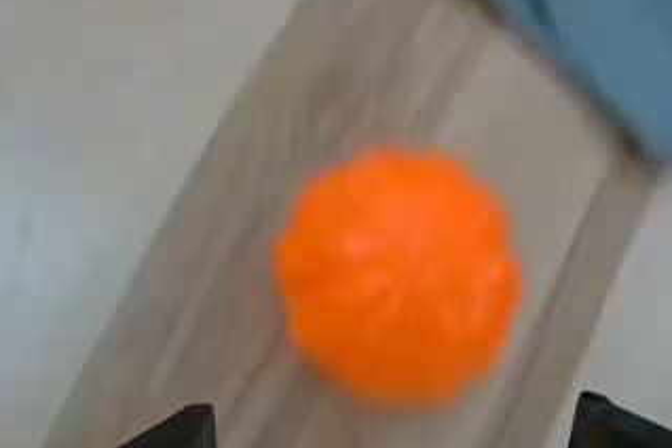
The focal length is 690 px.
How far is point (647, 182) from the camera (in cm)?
18.2
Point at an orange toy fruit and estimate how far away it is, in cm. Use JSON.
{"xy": [398, 271], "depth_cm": 12.9}
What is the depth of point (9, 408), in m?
0.144
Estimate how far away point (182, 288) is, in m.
0.154
